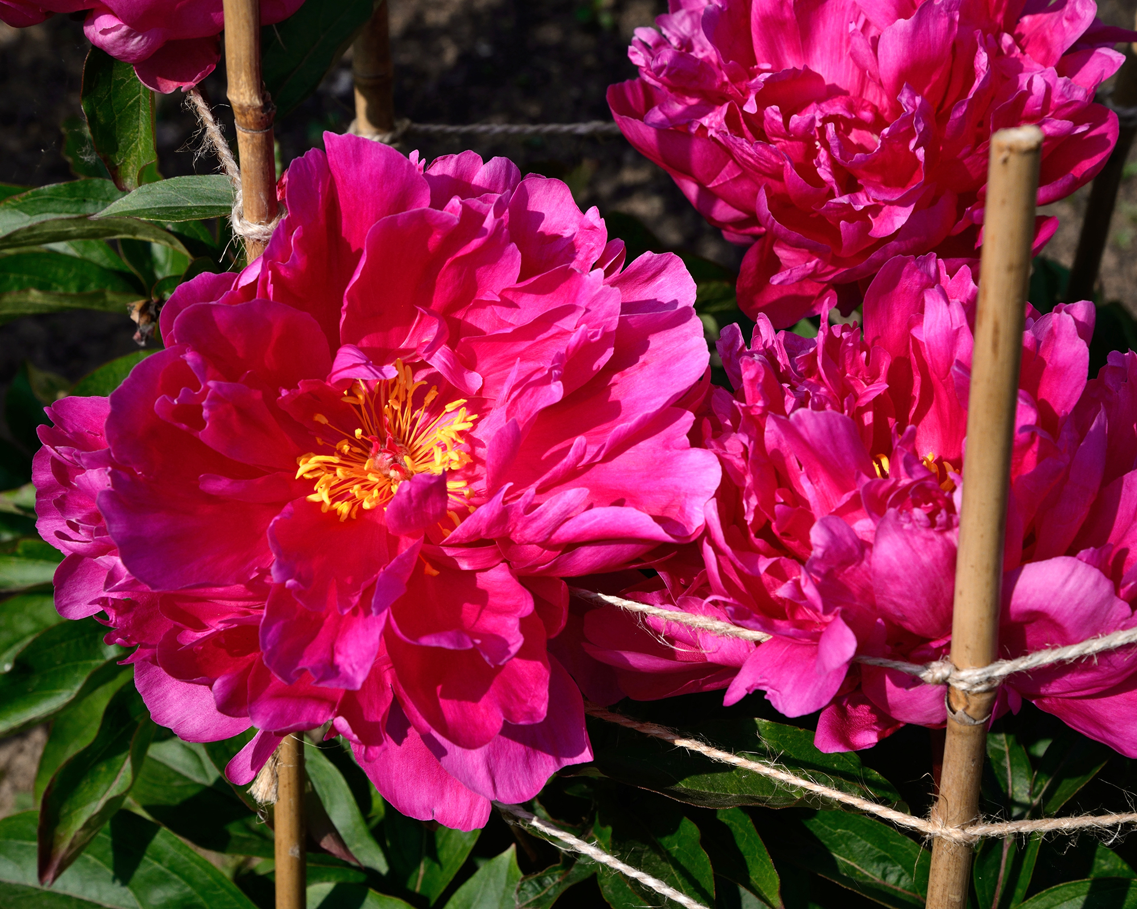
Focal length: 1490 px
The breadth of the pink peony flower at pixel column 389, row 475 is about 15.0 centimetres.
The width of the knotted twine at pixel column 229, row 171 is 0.4 centimetres.
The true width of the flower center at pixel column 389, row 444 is 4.2 centimetres.
